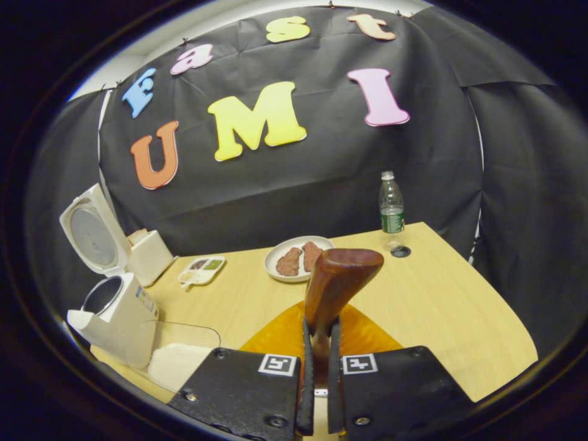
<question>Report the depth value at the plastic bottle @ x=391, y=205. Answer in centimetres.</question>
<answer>Looks like 41.4 cm.</answer>
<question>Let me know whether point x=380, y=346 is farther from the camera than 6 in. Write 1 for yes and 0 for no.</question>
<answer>0</answer>
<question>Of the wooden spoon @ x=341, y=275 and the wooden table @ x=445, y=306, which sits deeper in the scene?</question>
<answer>The wooden table is more distant.</answer>
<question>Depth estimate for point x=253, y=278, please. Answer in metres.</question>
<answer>0.500 m, roughly.</answer>
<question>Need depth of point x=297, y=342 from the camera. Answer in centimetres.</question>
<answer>I'd estimate 8.2 cm.</answer>
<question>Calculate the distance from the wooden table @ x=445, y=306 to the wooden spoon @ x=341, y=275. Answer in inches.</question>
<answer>The distance is about 12.9 in.</answer>
